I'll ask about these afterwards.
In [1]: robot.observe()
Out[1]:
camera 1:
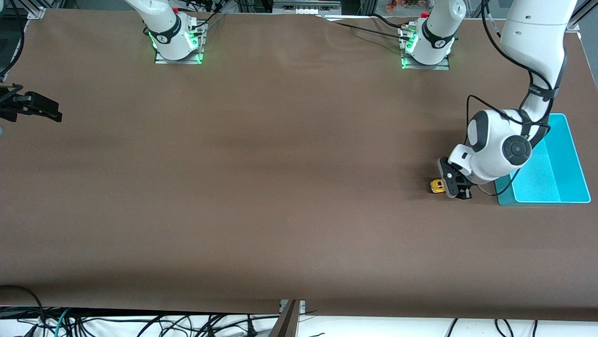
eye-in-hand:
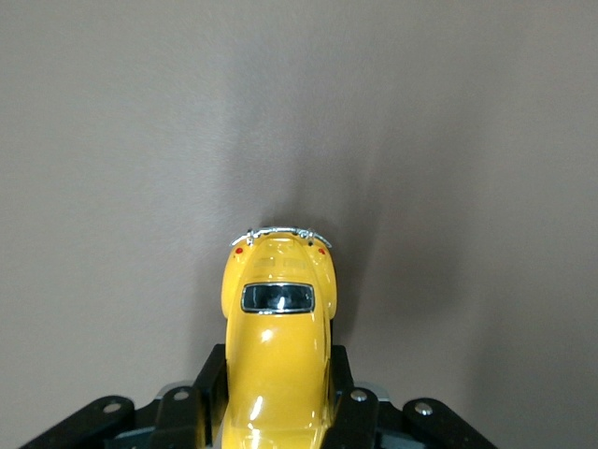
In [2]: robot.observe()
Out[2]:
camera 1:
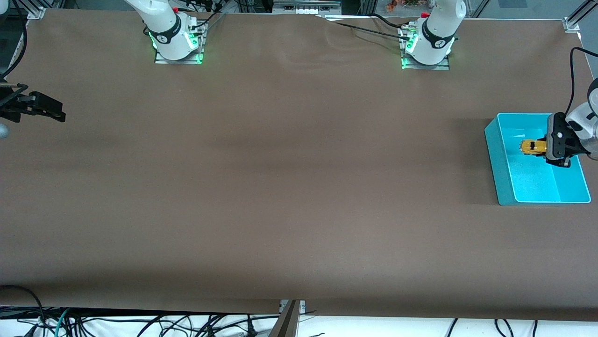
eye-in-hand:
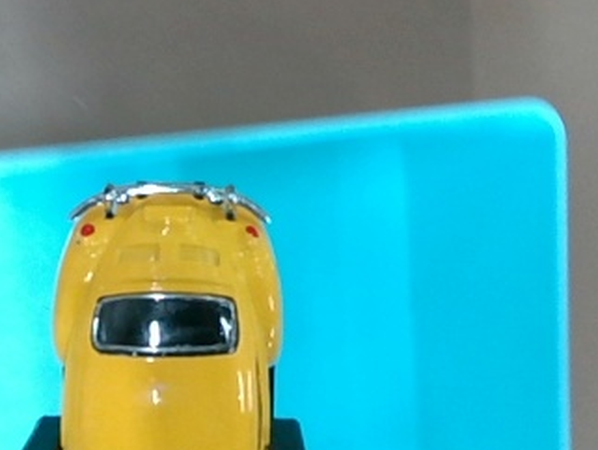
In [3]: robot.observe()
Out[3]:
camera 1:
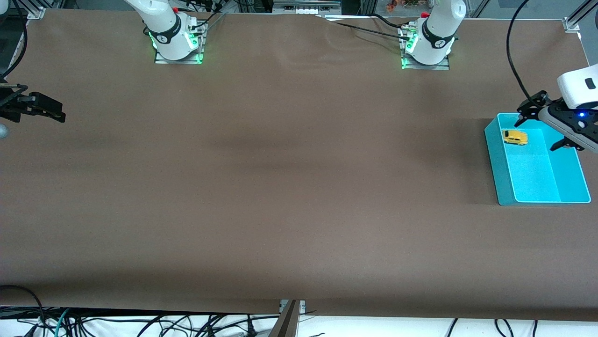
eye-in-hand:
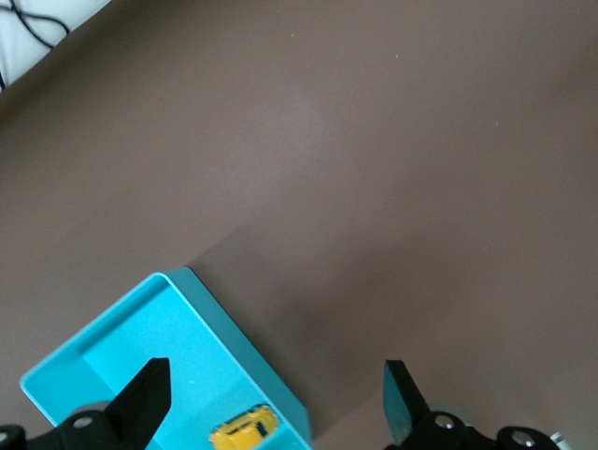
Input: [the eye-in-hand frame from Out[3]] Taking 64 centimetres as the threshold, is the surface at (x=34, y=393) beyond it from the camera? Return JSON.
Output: {"estimate": false}
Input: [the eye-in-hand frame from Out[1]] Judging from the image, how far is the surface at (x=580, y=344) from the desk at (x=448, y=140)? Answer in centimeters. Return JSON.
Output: {"estimate_cm": 13.7}
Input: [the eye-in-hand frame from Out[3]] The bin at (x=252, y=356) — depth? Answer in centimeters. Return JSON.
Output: {"estimate_cm": 51.9}
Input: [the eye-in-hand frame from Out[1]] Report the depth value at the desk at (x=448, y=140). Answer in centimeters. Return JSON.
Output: {"estimate_cm": 18.8}
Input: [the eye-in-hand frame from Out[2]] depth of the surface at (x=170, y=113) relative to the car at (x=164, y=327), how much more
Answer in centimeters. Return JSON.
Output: {"estimate_cm": 17.3}
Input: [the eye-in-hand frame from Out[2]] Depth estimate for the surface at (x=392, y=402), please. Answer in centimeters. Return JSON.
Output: {"estimate_cm": 36.7}
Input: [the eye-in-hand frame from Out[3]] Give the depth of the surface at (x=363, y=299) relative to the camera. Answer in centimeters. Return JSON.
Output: {"estimate_cm": 55.3}
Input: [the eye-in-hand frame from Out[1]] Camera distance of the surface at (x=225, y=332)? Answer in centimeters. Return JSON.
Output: {"estimate_cm": 19.4}
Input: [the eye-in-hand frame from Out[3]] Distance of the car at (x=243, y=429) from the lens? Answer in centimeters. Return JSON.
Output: {"estimate_cm": 53.5}
